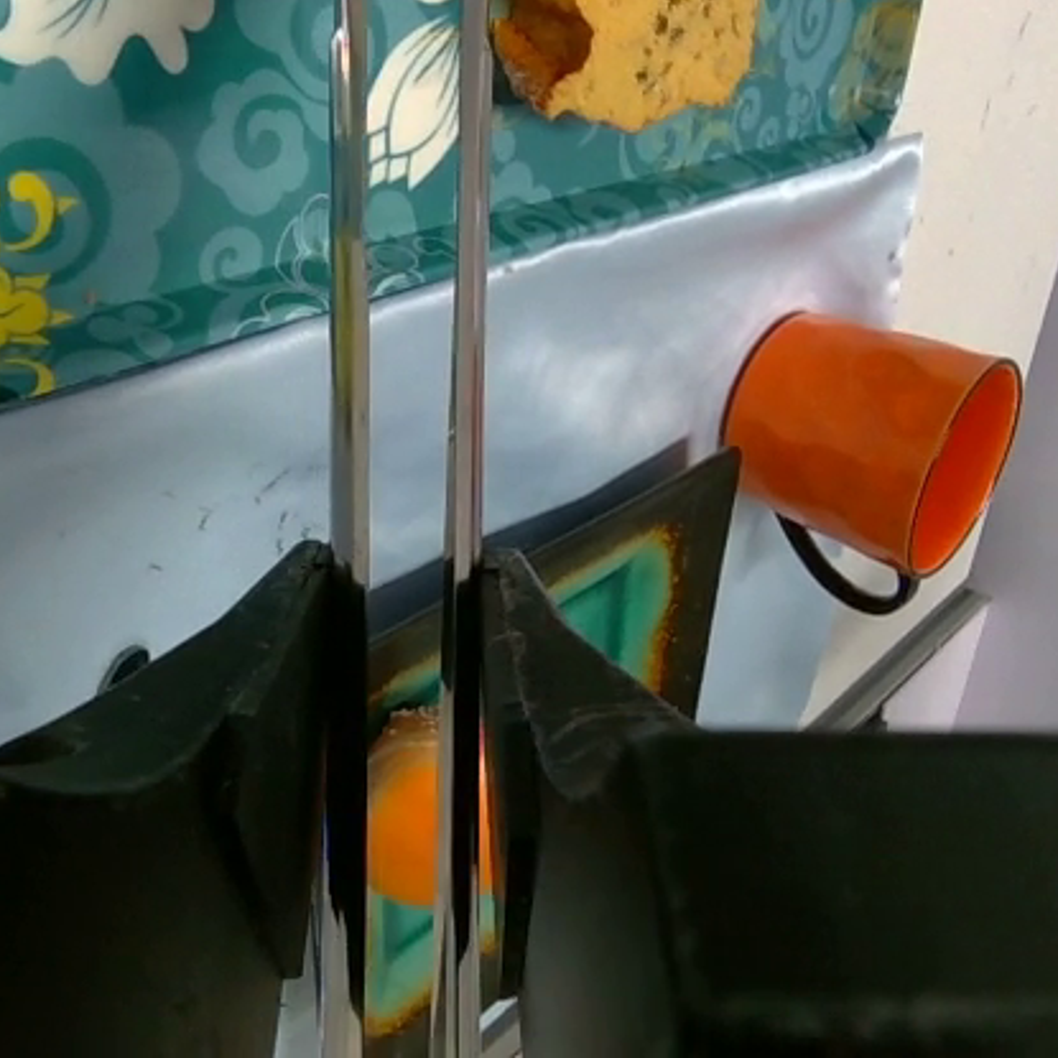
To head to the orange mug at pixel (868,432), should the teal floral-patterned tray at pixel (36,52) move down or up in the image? Down.
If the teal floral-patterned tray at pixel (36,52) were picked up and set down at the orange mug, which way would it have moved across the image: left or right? Right.
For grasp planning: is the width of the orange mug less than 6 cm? Nope.
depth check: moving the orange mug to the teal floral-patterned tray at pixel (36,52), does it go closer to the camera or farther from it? Closer.
